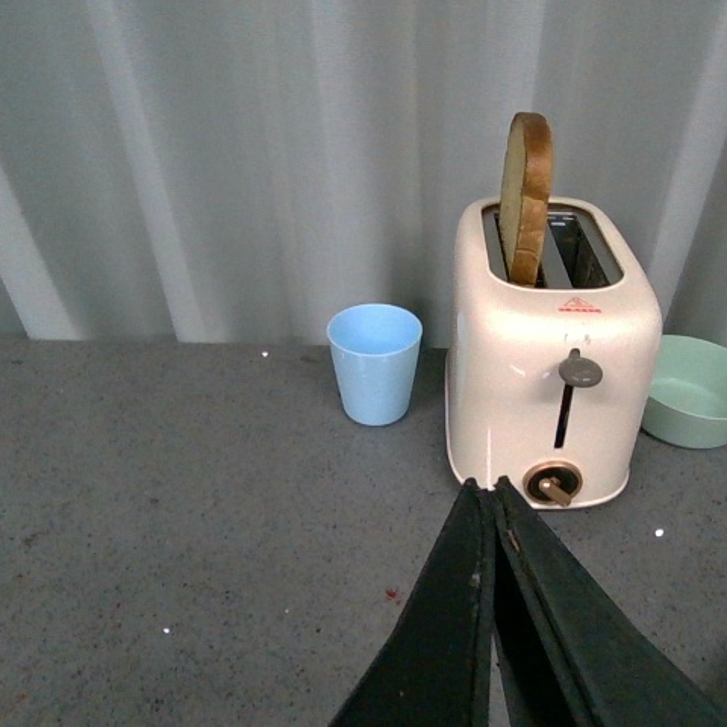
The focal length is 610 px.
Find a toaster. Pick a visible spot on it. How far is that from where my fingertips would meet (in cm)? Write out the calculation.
Where the fingertips would meet: pixel (474, 499), depth: about 10.2 cm
Toaster: pixel (549, 359), depth: about 35.5 cm
Forward = object depth - fingertip depth = 35.5 - 10.2 = 25.3 cm
Right of the fingertips: about 6.6 cm
Down from the fingertips: about -2.9 cm
Distance = sqrt(forward^2 + right^2 + down^2) = sqrt(25.3^2 + 6.6^2 + (-2.9)^2) = 26.3 cm
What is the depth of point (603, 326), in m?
0.352
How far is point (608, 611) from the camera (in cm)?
6.9
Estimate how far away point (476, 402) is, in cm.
39.2
